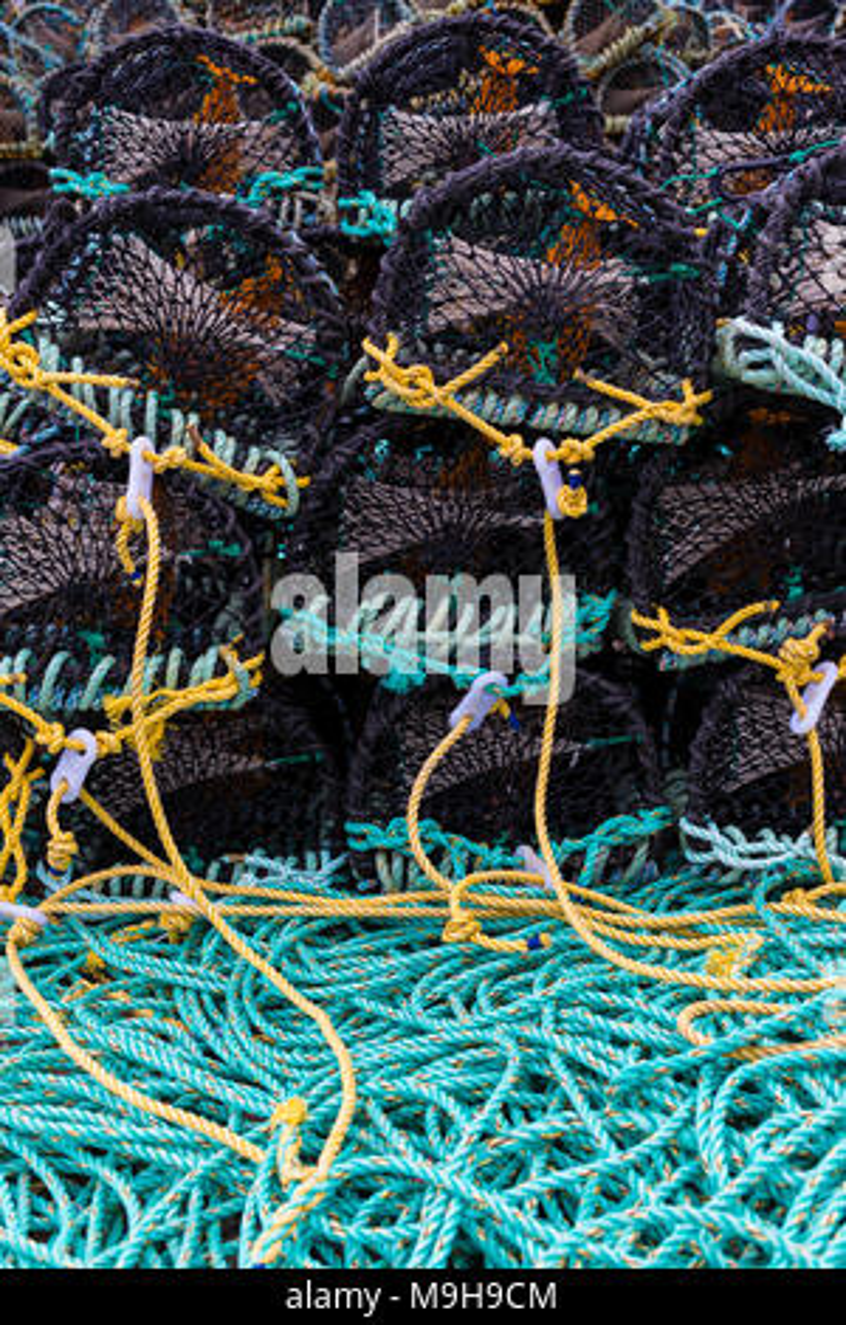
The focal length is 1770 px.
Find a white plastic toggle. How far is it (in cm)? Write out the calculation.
Pixel: (139, 477)
Opposite edges: (136, 517), (142, 438)
Span in the image = sqrt((142 - 136)^2 + (517 - 438)^2) = 79 px
True span ≈ 10.5 cm
Depth = focal length * true span / span in the image = 1770 * 10.5 / 79 = 235.3 cm
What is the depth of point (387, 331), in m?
2.406
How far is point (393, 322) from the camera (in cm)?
241.2
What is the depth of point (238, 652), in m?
2.512
